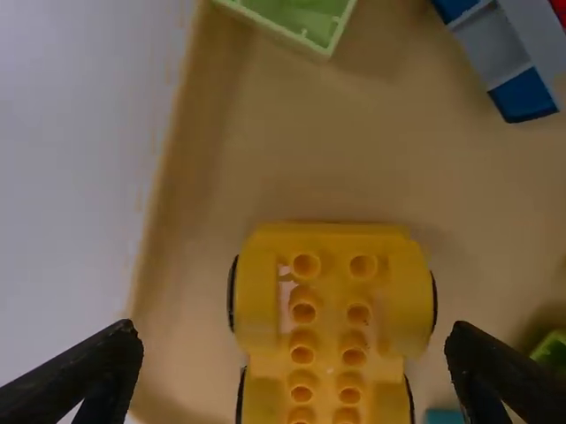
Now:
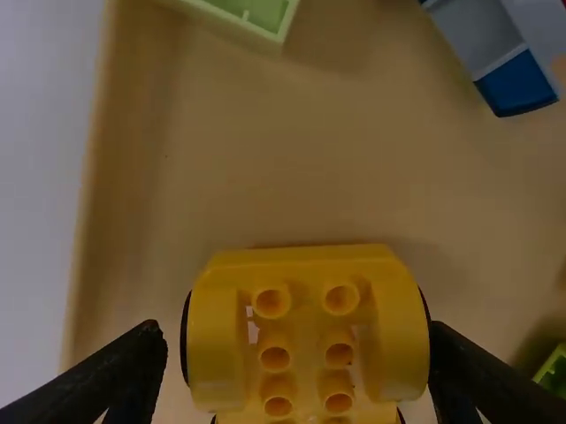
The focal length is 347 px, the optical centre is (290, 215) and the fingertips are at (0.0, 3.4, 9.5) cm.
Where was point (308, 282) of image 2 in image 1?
[335, 251]
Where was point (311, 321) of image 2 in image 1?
[336, 283]
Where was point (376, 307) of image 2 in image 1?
[391, 277]
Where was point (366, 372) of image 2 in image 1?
[379, 332]
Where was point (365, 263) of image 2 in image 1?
[384, 239]
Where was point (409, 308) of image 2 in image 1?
[417, 277]
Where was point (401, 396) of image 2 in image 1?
[407, 353]
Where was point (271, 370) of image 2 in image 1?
[300, 323]
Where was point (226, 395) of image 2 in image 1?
[261, 342]
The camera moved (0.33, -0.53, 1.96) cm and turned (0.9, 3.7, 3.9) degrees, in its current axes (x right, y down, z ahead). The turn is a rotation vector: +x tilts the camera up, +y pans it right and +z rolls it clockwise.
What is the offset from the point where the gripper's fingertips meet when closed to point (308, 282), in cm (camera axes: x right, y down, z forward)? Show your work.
Match in image 1: (335, 251)
Lens distortion: small
With the camera's turn undone = (335, 251) rotated by (-0.9, -3.7, -3.9) degrees = (315, 254)
Shift in y = 254 - 282 = -28 px
Pixels from centre = 254 - 215 = 39 px
Depth = (focal length · move down - pixels from centre · move ahead) / shift = (347 · (-0.53) - 39 · 1.96) / (-28) = (-183.91 - 76.44) / (-28) = -260.35 / (-28) = 9.3 cm
Right of the camera = (x - centre x) · depth / focal length = (308 - 290) · 9.3 / 347 = 0.5 cm
Down from the camera = (y - centre y) · depth / focal length = (282 - 215) · 9.3 / 347 = 1.8 cm
Offset = (right, down, depth) - fingertips = (0.5, 1.8, 9.3) - (0.0, 3.4, 9.5) = (0.5, -1.6, -0.2) cm
Between the fingers? maybe
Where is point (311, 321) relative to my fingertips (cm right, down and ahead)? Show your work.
Match in image 1: (336, 283)
Lens distortion: small
With the camera's turn undone = (336, 283) rotated by (-0.9, -3.7, -3.9) degrees = (318, 286)
Shift in y = 286 - 321 = -35 px
Pixels from centre = 286 - 215 = 71 px
Depth = (focal length · move down - pixels from centre · move ahead) / shift = (347 · (-0.53) - 71 · 1.96) / (-35) = (-183.91 - 139.16) / (-35) = -323.07 / (-35) = 9.2 cm
Right of the camera = (x - centre x) · depth / focal length = (311 - 290) · 9.2 / 347 = 0.6 cm
Down from the camera = (y - centre y) · depth / focal length = (321 - 215) · 9.2 / 347 = 2.8 cm
Offset = (right, down, depth) - fingertips = (0.6, 2.8, 9.2) - (0.0, 3.4, 9.5) = (0.6, -0.6, -0.3) cm
Between the fingers? yes
